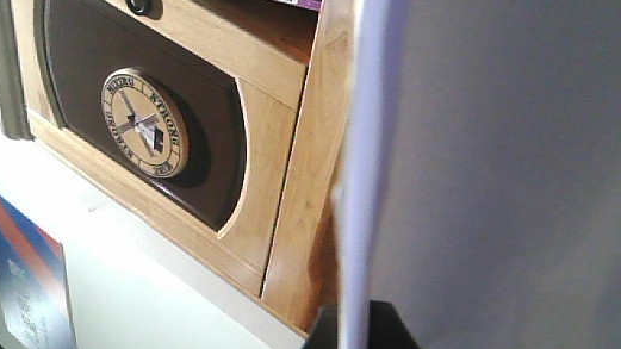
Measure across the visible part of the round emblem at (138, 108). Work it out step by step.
Actual size ~ 15.6 cm
Edge pixels: (119, 71), (172, 176)
Size in pixels = sqrt((172 - 119)**2 + (176 - 71)**2) = 118 px
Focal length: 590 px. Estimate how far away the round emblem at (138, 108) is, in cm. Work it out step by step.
Depth = focal length * actual size / size in pixels = 590 * 15.6 / 118 = 78.0 cm
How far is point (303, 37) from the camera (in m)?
0.653
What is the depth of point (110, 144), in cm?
89.7
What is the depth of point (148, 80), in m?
0.769
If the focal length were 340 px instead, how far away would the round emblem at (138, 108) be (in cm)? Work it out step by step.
Depth = focal length * actual size / size in pixels = 340 * 15.6 / 118 = 44.9 cm
